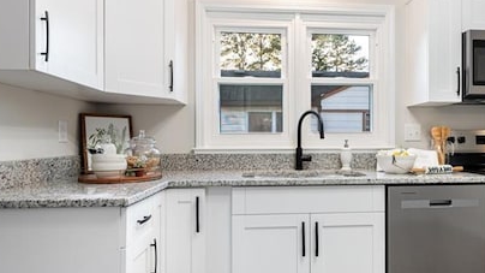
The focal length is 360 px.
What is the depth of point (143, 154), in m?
2.182
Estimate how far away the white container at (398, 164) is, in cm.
229.5
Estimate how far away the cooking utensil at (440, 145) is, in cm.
259.2
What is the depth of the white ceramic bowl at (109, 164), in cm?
190.5
